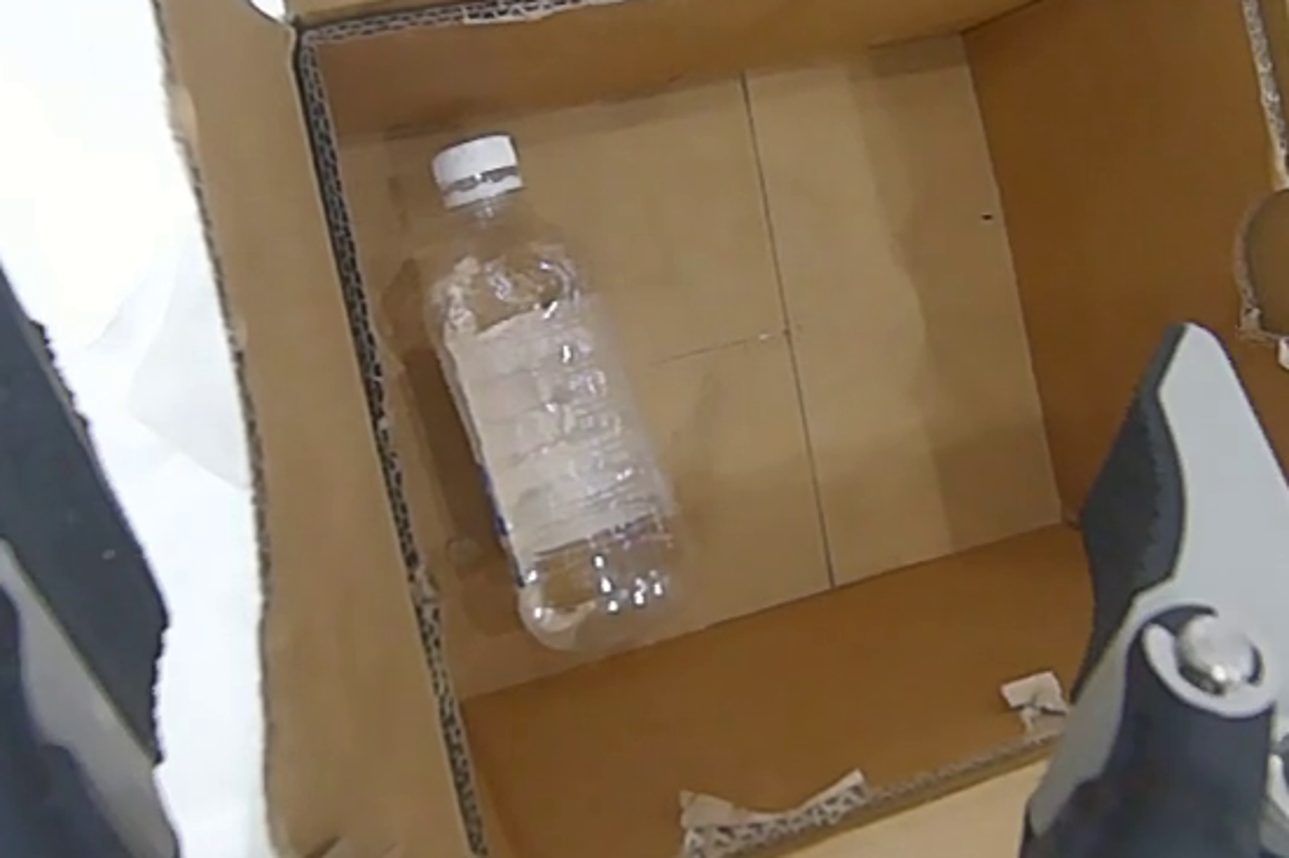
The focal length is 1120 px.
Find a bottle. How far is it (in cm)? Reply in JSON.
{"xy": [539, 384], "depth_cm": 40.0}
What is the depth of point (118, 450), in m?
0.407
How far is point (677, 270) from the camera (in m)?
0.455
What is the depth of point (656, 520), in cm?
41.6
